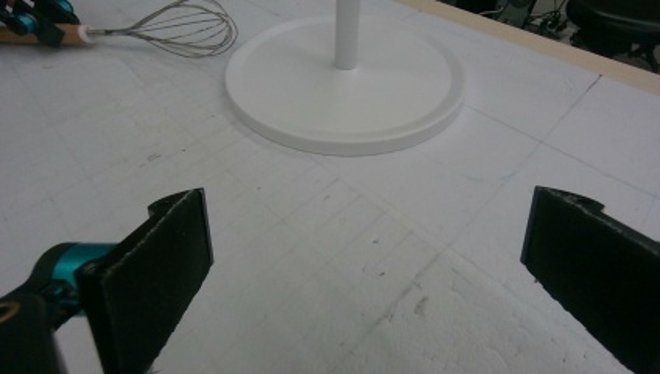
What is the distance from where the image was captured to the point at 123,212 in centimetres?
20.5

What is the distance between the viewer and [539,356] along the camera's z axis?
151 millimetres

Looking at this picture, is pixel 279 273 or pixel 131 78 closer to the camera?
pixel 279 273

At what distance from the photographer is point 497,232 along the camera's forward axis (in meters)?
0.19

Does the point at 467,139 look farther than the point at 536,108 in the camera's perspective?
No

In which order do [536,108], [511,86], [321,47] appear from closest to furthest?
[536,108], [511,86], [321,47]

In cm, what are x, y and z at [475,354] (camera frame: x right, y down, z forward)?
(6.6, 7.6, 15.2)

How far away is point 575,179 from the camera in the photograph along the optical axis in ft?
0.73

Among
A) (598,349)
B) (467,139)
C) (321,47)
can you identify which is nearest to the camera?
(598,349)

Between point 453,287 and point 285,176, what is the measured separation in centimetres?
12.1

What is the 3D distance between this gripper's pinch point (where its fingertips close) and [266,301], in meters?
0.09

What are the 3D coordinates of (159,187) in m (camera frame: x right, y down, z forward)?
(-0.110, 0.001, 0.219)

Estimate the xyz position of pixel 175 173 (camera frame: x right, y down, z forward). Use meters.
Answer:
(-0.104, -0.009, 0.226)

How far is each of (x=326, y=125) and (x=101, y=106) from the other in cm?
18.9

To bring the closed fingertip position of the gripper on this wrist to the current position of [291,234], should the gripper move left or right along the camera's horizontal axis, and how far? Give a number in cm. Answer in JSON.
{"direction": "left", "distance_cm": 3.1}

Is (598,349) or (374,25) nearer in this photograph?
(598,349)

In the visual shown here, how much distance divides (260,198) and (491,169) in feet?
0.51

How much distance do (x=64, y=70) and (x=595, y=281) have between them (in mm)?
411

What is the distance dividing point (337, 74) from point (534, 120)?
6.38 inches

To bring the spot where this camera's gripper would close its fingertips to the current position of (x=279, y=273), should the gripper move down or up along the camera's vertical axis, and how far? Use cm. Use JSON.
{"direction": "down", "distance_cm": 3.9}

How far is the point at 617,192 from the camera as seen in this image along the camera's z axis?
0.704 feet

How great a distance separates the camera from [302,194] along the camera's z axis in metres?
0.21

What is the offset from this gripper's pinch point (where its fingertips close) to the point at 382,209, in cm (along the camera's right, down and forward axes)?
(2.3, 0.7, 9.4)

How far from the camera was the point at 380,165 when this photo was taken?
23.1 centimetres

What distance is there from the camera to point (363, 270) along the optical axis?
180mm

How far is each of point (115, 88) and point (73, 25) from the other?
105 millimetres

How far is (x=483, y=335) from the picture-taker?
15.7 cm
